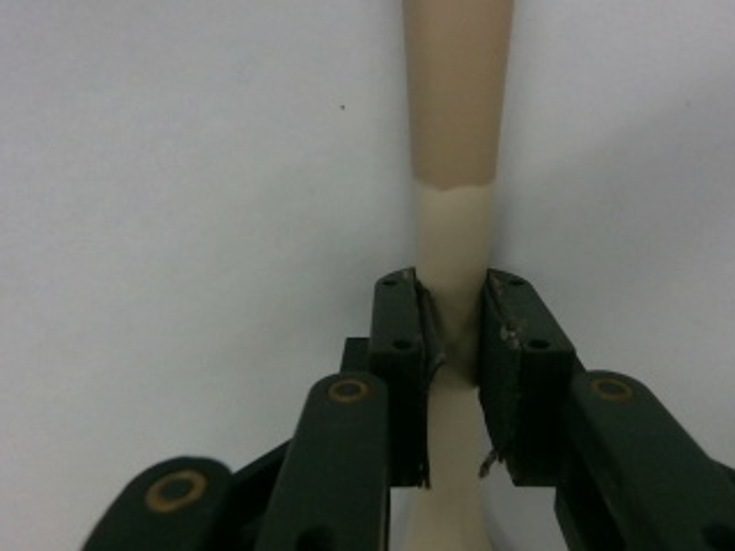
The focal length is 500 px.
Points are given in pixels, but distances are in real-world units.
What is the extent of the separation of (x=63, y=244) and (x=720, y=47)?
136 mm

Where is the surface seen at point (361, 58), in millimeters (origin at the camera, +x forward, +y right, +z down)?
(94, -1, -41)

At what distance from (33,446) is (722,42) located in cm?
17.1

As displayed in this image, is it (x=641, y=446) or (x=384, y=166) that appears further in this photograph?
(x=384, y=166)

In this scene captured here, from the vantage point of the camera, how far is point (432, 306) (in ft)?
0.291

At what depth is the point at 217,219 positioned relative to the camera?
0.105 meters

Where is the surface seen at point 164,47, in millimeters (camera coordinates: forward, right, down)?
(97, -39, -44)

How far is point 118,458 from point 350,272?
0.236ft

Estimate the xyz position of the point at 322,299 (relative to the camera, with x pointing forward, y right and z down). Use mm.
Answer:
(107, -9, 5)

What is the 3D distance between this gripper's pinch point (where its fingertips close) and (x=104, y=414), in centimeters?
8.4

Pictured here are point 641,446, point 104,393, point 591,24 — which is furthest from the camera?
point 104,393

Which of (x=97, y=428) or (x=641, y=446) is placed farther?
(x=97, y=428)

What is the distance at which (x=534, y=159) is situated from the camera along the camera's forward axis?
0.096m

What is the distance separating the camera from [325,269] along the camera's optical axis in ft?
0.345

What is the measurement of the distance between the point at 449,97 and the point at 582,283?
2.05 inches

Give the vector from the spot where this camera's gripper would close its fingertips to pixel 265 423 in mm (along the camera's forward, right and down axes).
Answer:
(4, -43, 28)

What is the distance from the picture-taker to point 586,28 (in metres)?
0.089

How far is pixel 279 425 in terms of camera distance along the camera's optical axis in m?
0.116

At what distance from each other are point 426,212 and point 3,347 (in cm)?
10.0

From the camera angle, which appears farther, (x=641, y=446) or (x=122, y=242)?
(x=122, y=242)

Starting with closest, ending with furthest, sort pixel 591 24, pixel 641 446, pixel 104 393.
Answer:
pixel 641 446 → pixel 591 24 → pixel 104 393

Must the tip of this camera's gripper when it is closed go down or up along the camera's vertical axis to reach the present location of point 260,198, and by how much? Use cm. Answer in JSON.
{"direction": "up", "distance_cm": 2.2}

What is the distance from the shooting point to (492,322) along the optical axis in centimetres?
8.2

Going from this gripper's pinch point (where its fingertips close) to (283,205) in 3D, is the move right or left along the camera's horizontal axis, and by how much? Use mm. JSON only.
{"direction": "left", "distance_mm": 36}

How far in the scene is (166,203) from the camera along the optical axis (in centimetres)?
10.5

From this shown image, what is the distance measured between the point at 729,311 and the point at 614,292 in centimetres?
2.5

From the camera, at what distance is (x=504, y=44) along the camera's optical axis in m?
0.069
